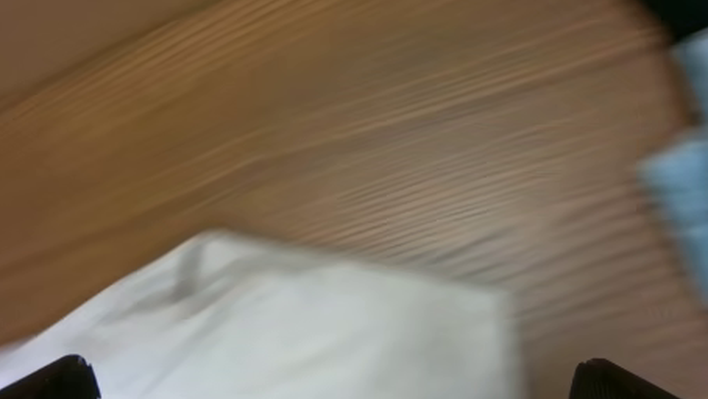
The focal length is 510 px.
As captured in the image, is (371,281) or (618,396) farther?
(371,281)

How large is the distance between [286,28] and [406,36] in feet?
0.32

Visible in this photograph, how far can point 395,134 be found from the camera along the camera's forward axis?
1.157ft

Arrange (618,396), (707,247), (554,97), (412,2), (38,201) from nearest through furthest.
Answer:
1. (618,396)
2. (707,247)
3. (554,97)
4. (412,2)
5. (38,201)

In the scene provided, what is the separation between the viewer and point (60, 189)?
416 millimetres

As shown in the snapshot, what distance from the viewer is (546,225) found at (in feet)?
1.03

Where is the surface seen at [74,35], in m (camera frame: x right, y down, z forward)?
(-0.238, -0.140, 0.416)

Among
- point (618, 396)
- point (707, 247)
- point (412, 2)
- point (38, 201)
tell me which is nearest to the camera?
point (618, 396)

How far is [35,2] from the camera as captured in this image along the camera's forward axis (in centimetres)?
37.6

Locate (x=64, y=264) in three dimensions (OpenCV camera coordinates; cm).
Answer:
(-23.4, 5.2, 39.7)

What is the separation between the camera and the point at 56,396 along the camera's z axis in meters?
0.08

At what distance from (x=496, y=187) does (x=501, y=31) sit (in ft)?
0.36

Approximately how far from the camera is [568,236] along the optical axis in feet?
1.01

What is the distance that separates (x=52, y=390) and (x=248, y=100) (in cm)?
33.1

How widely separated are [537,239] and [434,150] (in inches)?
3.41

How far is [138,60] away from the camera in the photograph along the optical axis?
42.8cm

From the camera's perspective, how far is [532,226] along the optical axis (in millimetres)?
316

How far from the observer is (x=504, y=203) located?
1.059 ft

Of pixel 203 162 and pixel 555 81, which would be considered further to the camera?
pixel 203 162

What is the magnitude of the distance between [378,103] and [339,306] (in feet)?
0.47

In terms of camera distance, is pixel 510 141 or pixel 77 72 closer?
pixel 510 141

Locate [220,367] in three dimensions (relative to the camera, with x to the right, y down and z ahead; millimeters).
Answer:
(-87, 109, 325)

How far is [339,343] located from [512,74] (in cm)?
21.0
